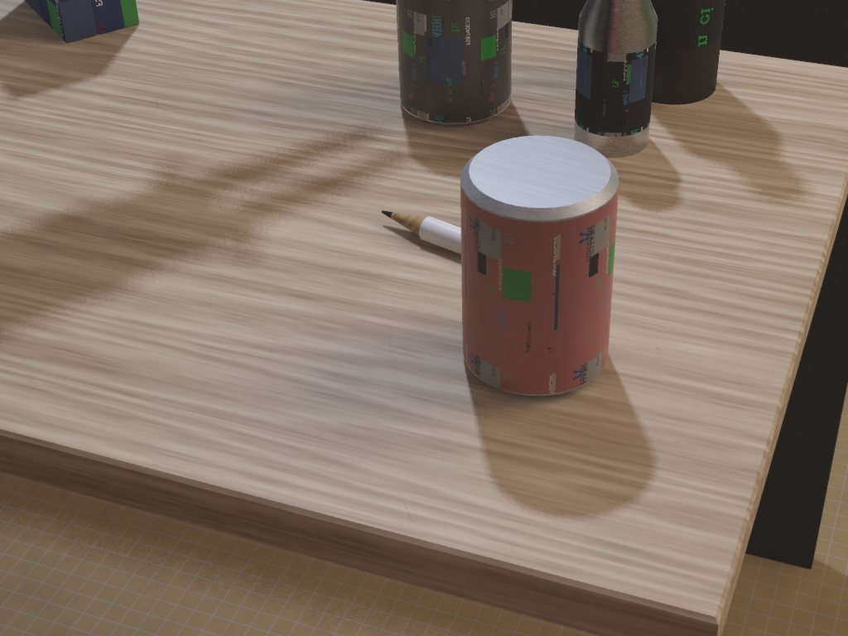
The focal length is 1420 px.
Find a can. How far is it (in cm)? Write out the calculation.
Pixel: (537, 263)
Opposite edges: (539, 136), (539, 396)
Size in pixels = 396 − 136 = 260 px
True size ≈ 12.6 cm
Depth = focal length × true size / size in pixels = 1420 × 12.6 / 260 = 68.8 cm
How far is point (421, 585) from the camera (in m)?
0.638
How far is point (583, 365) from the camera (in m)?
0.692
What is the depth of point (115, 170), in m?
0.890
